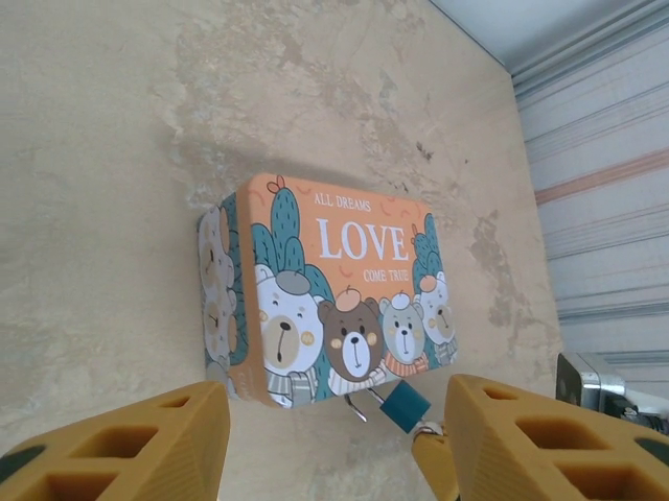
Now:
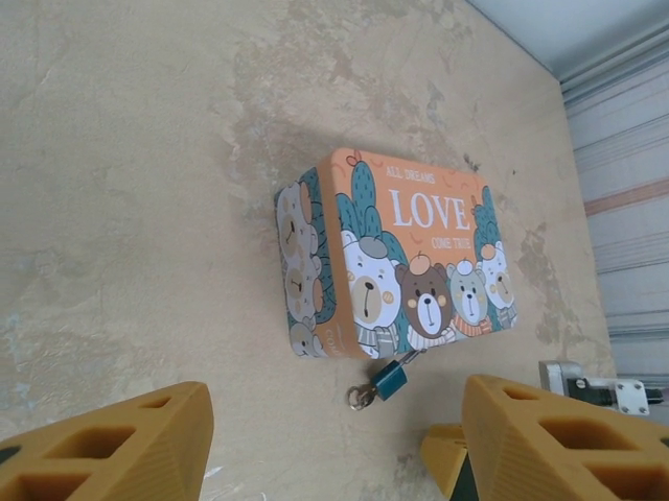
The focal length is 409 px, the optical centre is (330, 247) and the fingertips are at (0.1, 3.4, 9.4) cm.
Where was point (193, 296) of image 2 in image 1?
[133, 283]
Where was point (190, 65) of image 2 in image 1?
[128, 44]
